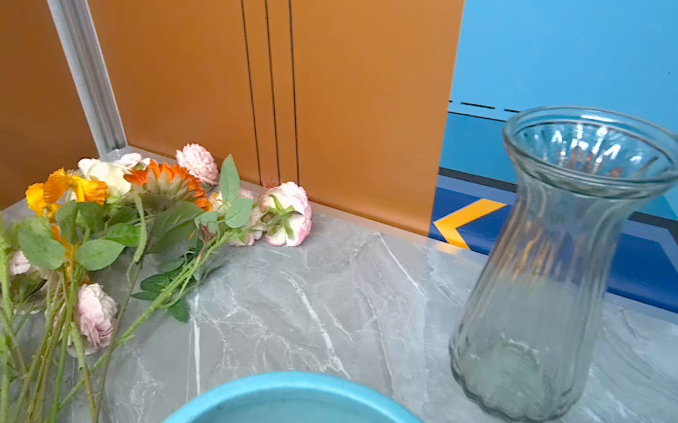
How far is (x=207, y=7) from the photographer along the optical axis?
0.59 meters

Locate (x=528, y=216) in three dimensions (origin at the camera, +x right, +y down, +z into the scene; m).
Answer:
(0.120, 0.004, 0.296)

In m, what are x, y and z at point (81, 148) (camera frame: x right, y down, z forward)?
(-0.481, -0.108, 0.768)

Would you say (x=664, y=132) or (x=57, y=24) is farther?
(x=57, y=24)

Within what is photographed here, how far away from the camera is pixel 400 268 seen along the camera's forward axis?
512 millimetres

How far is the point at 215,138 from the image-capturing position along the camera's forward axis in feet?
2.29

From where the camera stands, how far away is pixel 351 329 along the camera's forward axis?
0.44 meters

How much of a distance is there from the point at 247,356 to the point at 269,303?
0.07 metres

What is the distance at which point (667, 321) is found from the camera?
457 mm

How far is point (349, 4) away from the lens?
0.50 m

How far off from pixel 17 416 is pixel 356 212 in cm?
45.2

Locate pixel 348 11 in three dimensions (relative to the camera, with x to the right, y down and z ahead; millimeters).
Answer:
(7, -209, 506)

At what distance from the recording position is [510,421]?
0.36 metres

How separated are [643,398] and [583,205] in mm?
233

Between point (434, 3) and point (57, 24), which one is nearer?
point (434, 3)

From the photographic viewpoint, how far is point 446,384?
1.283ft

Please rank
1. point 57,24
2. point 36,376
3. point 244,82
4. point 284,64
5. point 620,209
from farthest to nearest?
point 57,24
point 244,82
point 284,64
point 36,376
point 620,209

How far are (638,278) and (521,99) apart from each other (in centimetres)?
22.0

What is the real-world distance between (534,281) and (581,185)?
8.3 centimetres

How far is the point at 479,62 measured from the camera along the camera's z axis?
0.47 metres

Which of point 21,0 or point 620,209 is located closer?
point 620,209

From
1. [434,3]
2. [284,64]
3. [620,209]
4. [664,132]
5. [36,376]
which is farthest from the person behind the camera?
[284,64]

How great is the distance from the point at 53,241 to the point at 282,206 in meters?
0.25
